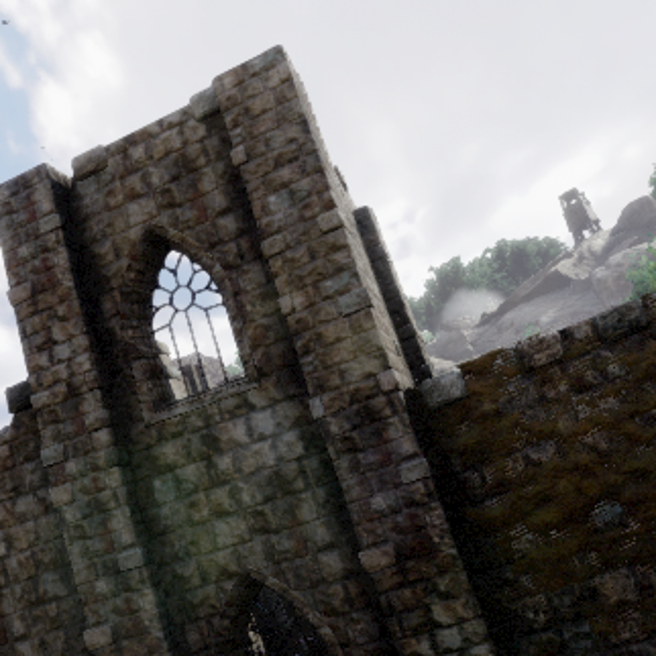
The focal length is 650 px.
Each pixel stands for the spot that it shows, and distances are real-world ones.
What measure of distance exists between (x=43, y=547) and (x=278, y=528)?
168 inches

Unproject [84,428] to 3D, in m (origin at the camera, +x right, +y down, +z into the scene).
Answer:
(-4.04, 1.68, 10.63)

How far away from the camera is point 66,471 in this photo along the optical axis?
1056cm

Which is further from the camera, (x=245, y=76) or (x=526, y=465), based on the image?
(x=245, y=76)

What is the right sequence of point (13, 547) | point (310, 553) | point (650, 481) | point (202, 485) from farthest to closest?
1. point (13, 547)
2. point (202, 485)
3. point (310, 553)
4. point (650, 481)

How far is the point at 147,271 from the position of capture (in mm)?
11550

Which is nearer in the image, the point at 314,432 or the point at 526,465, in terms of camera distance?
the point at 526,465

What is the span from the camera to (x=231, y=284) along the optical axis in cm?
1082

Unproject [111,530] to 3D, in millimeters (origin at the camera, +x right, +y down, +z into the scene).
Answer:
(-3484, 3257, 10151)

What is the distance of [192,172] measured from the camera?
11.4 m

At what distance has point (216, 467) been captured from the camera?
10.3m

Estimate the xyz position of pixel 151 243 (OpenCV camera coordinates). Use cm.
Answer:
(-307, -144, 1148)

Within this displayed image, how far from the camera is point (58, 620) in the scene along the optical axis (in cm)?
1052

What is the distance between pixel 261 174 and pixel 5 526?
7500 millimetres

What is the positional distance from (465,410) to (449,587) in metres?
2.50

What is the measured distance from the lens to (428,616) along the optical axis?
8.73 metres

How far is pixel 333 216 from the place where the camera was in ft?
33.4

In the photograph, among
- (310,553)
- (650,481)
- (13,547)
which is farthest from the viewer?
(13,547)

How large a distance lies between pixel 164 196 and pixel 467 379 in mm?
6049

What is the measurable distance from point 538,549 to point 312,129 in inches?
287

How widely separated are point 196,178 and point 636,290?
153ft

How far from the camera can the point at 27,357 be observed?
442 inches
